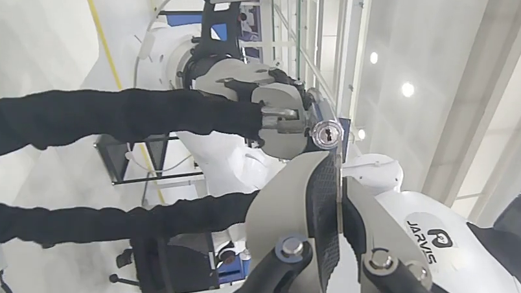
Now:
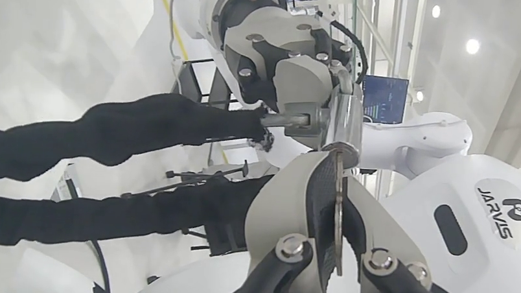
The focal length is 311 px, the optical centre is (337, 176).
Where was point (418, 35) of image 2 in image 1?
[358, 78]
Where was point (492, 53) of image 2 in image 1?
[425, 96]
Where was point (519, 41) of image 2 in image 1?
[446, 86]
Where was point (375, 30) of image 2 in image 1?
[318, 73]
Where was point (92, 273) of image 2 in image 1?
out of view
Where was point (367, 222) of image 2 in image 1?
on the gripper
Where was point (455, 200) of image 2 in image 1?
hidden
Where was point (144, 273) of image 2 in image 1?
out of view
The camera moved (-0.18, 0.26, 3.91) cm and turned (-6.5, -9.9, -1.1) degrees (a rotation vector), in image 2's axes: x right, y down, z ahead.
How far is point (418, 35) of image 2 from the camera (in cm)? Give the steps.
Match in image 1: (358, 78)
Lens distortion: small
Corrected for the turn = (358, 78) rotated by (6.5, 9.9, 1.1) degrees = (418, 35)
Shift in x = 418 - 418 = 0 px, too small to triangulate
Depth by eye ≈ 443.2 cm
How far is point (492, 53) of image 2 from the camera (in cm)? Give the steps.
Match in image 1: (425, 96)
Lens distortion: small
Corrected for the turn = (425, 96) rotated by (6.5, 9.9, 1.1) degrees = (494, 52)
Shift in x = 494 - 492 = 2 px, too small to triangulate
Depth by eye ≈ 393.2 cm
